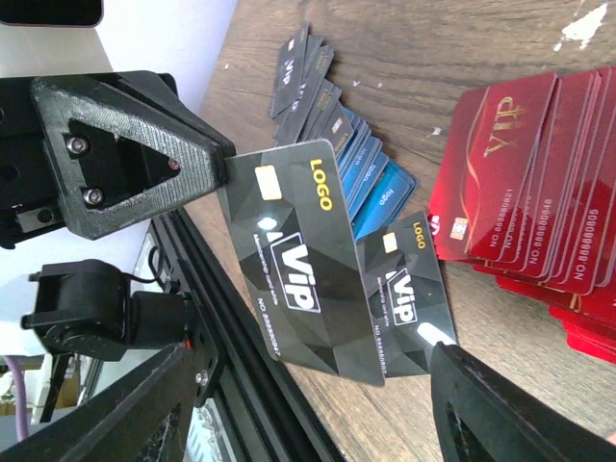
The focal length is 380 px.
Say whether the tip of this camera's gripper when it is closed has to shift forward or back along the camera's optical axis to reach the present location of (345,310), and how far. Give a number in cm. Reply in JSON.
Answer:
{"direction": "forward", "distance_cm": 2.7}

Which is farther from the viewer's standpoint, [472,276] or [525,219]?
[472,276]

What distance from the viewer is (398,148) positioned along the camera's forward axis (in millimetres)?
239

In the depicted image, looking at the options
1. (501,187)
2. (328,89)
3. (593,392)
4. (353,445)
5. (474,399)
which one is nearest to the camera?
(474,399)

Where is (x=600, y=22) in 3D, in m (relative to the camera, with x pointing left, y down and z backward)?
(-0.127, -0.090, -0.161)

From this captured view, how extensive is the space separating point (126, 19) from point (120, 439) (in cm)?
62.7

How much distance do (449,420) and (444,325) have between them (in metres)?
0.109

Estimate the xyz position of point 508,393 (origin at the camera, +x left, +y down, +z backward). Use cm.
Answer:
(-3.7, 2.9, -6.7)

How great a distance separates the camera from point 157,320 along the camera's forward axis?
391 millimetres

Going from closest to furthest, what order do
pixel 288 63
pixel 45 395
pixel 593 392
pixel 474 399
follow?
pixel 474 399 → pixel 593 392 → pixel 288 63 → pixel 45 395

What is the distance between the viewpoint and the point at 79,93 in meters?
0.135

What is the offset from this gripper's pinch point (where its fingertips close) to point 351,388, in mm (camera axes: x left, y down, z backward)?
(-27, 63, -136)

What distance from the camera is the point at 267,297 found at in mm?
143

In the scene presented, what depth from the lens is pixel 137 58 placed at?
56.3 cm

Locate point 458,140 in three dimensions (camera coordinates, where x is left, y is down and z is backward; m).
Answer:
(-0.082, -0.049, -0.201)

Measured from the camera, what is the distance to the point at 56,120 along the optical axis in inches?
5.56

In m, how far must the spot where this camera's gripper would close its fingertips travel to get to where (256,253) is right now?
0.053

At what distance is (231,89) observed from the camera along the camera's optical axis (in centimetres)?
49.3

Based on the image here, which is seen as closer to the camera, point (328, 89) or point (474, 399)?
point (474, 399)

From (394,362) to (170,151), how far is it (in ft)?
0.527

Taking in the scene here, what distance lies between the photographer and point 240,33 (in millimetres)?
507

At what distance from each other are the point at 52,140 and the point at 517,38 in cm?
22.1

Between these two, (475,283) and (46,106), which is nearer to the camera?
(46,106)

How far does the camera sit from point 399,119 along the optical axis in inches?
9.57

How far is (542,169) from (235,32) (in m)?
0.487

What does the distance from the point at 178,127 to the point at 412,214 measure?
5.64 inches

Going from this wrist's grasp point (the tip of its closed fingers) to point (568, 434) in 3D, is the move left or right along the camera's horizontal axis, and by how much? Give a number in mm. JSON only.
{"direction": "right", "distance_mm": 37}
